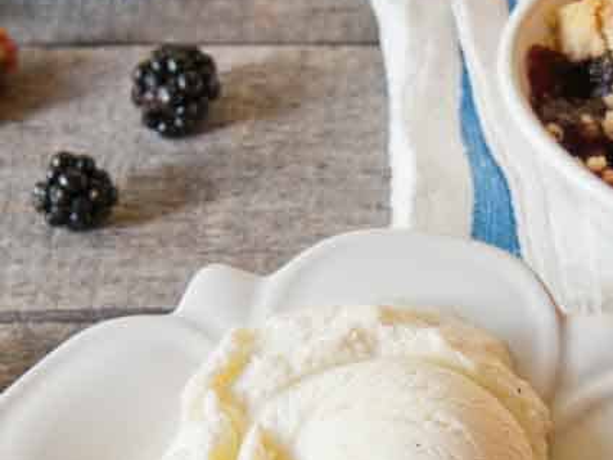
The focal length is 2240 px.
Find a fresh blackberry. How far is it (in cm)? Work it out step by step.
Position in the image: (175, 90)
Edge pixels: (162, 136), (188, 47)
Apparent span = √((188 - 162)² + (136 - 47)²) = 93 px
Physical span ≈ 2.4 cm
Distance from the camera = focal length · physical span / apparent span = 2240 · 2.4 / 93 = 57.8 cm
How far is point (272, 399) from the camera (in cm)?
45.0
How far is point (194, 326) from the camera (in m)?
0.47
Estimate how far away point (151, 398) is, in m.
0.46
